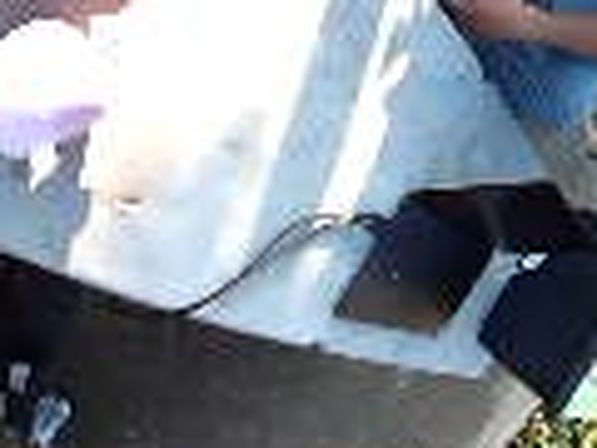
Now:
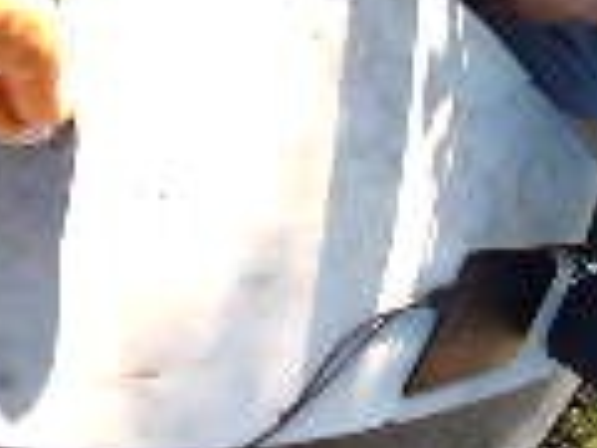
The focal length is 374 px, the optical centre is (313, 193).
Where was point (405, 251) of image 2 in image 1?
[351, 165]
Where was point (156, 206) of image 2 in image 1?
[178, 63]
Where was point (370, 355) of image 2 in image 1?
[308, 259]
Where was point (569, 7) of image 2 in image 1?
[527, 24]
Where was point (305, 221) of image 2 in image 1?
[278, 113]
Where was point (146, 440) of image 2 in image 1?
[109, 267]
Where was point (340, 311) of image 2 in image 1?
[290, 197]
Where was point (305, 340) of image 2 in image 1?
[258, 215]
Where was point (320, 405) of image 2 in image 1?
[259, 289]
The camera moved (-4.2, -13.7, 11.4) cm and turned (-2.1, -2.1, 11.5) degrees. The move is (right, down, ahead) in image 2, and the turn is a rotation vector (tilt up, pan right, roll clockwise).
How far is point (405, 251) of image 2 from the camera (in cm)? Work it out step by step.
In image 1: (351, 165)
Lens distortion: small
With the camera's turn undone = (351, 165) rotated by (2.1, 2.1, -11.5) degrees = (357, 143)
Disparity in y = 143 - 251 = -108 px
Pixels from centre = 143 - 193 = -50 px
Depth = (focal length · move down - pixels from centre · move ahead) / disparity = (374 · (-13.7) - (-50) · 11.4) / (-108) = (-5123.8 - (-570)) / (-108) = -4553.8 / (-108) = 42.2 cm
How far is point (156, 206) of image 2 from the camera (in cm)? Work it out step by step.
In image 1: (178, 63)
Lens distortion: too large to triangulate
Estimated depth ≈ 27.5 cm
